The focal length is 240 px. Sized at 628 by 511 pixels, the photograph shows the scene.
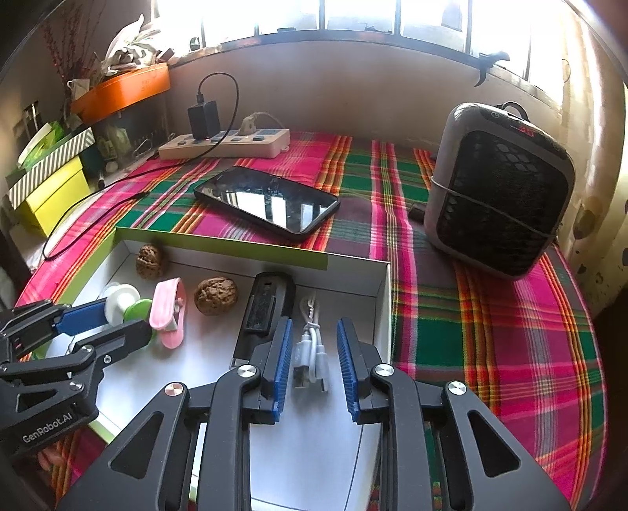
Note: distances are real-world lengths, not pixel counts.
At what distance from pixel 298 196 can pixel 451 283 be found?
6.44 inches

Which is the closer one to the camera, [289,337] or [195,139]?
[289,337]

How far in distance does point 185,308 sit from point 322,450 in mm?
129

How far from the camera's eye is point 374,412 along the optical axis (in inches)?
2.45

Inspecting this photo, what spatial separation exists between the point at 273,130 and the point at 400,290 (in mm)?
335

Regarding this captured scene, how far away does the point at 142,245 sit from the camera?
181mm

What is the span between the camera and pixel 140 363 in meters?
0.124

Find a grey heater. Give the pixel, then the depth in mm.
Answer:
(498, 188), 125 mm

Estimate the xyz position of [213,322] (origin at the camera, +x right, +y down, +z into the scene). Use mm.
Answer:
(-66, 39, 149)

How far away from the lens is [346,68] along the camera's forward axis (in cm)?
33.2

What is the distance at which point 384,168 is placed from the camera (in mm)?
311

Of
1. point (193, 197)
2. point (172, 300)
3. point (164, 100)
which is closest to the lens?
point (172, 300)

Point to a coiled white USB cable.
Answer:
(312, 342)

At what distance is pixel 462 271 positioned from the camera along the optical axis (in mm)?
179

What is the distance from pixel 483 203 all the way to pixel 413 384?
5.55 inches

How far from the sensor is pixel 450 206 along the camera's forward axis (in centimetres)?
15.8

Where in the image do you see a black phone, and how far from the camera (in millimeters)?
[267, 202], 228 millimeters

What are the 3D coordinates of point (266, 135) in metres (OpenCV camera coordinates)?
(-0.072, -0.200, 0.336)

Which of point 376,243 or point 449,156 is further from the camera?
point 376,243

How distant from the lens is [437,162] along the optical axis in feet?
0.526
